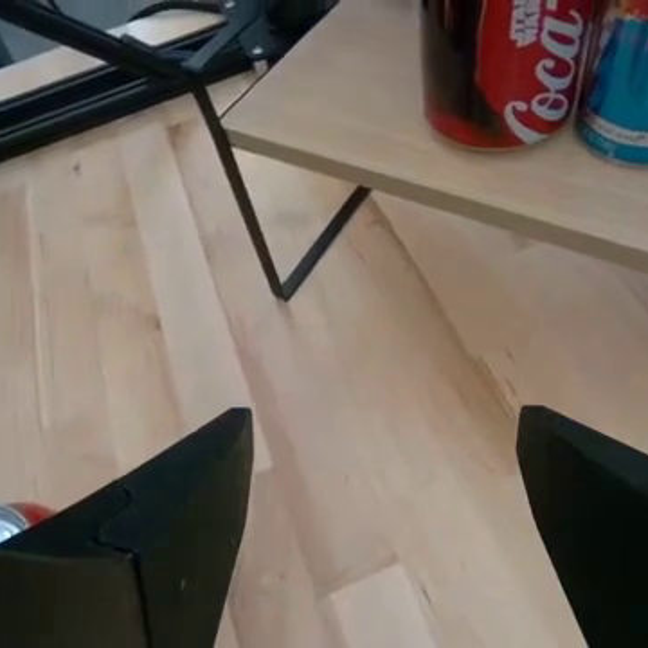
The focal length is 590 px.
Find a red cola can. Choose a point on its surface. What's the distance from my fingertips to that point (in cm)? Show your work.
Where the fingertips would meet: pixel (397, 427), depth ≈ 10.9 cm
Red cola can: pixel (504, 45), depth ≈ 21.6 cm
Ahead = object depth - fingertip depth = 21.6 - 10.9 = 10.7 cm
Right of the fingertips ≈ 5.0 cm
Down from the fingertips ≈ -12.3 cm
Total distance = √(ahead² + right² + down²) = √(10.7² + 5.0² + (-12.3)²) = 17.1 cm
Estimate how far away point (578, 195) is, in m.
0.237
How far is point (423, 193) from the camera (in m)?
0.257
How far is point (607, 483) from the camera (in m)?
0.078
